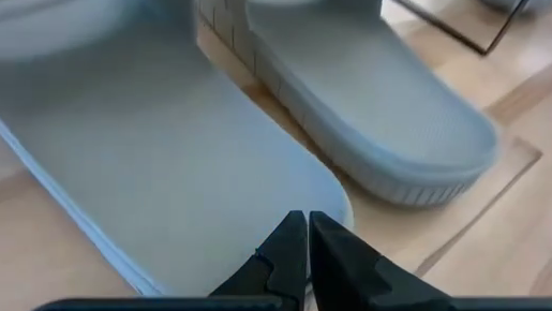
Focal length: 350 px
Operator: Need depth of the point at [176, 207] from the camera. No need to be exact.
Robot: 13 cm.
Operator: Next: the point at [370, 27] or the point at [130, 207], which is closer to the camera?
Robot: The point at [130, 207].
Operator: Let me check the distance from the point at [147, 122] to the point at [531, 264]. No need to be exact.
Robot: 19 cm.
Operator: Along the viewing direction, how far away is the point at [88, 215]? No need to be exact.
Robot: 12 cm.
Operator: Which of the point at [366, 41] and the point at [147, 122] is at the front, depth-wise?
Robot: The point at [147, 122].
